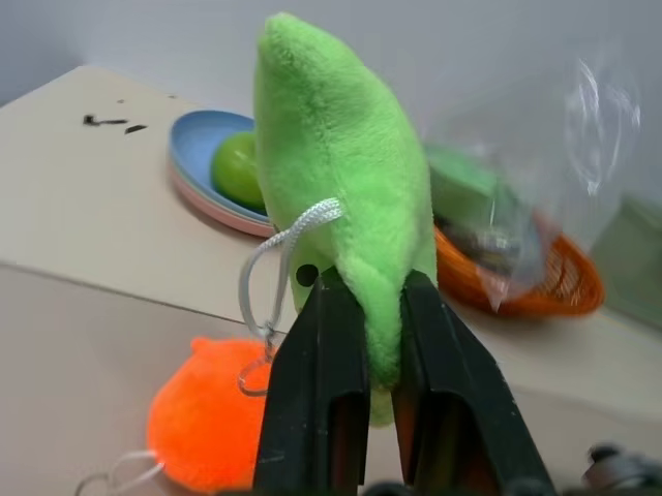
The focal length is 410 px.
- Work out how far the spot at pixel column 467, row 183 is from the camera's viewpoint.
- The estimated depth of the spot at pixel column 467, row 183 from the camera is 42.6 centimetres.
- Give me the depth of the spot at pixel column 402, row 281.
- In camera coordinates, the spot at pixel column 402, row 281 has a depth of 8.2 centimetres.
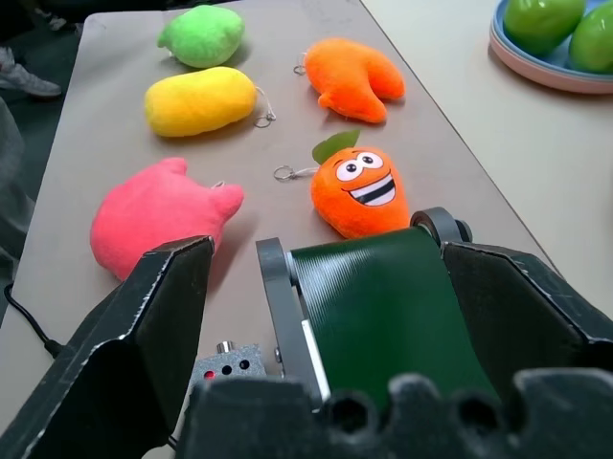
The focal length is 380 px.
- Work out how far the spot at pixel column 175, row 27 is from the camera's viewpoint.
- The estimated depth of the spot at pixel column 175, row 27 from the camera is 42.1 centimetres.
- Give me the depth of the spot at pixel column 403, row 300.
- In camera coordinates, the spot at pixel column 403, row 300 has a depth of 19.0 centimetres.
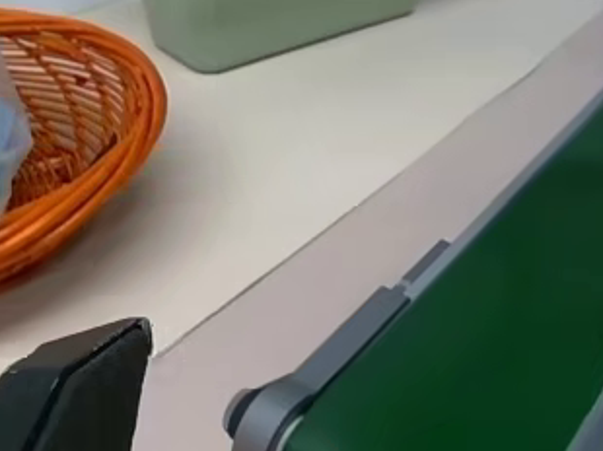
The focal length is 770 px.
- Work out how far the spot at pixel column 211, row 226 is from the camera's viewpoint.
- The estimated depth of the spot at pixel column 211, row 226 from the camera is 44.5 centimetres.
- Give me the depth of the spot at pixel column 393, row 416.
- In camera coordinates, the spot at pixel column 393, row 416 has a depth of 24.3 centimetres.
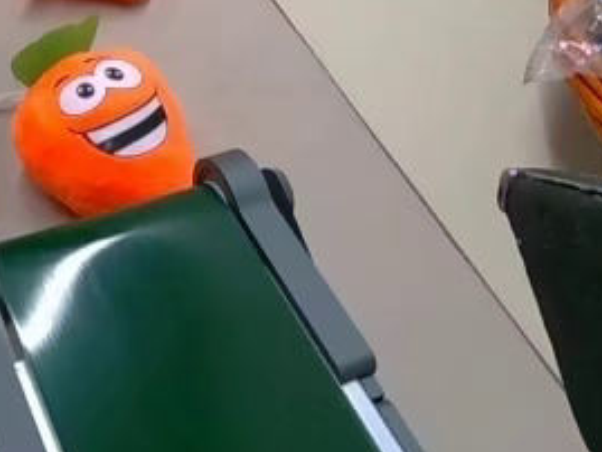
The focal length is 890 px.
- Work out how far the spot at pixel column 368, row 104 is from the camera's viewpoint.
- The estimated depth of the spot at pixel column 368, row 104 from the camera is 43.7 centimetres.
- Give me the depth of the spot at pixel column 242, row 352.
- In camera coordinates, the spot at pixel column 242, row 352 has a depth of 26.0 centimetres.
